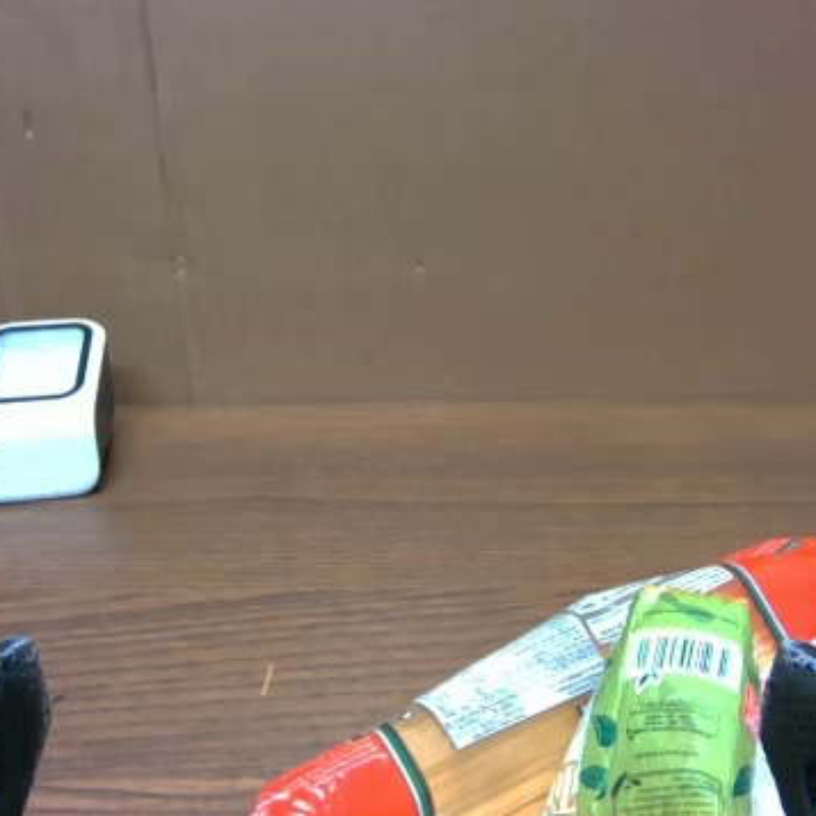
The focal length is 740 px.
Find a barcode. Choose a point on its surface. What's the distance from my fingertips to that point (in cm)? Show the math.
Where the fingertips would meet: pixel (398, 680), depth ≈ 9.5 cm
Barcode: pixel (668, 652), depth ≈ 23.9 cm
Ahead = object depth - fingertip depth = 23.9 - 9.5 = 14.4 cm
Right of the fingertips ≈ 8.7 cm
Down from the fingertips ≈ 4.4 cm
Straight-line distance = √(ahead² + right² + down²) = √(14.4² + 8.7² + 4.4²) = 17.4 cm
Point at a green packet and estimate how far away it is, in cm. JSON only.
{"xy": [668, 753], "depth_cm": 20.8}
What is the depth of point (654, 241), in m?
0.60
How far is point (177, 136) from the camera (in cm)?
56.1
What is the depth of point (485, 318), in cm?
62.2
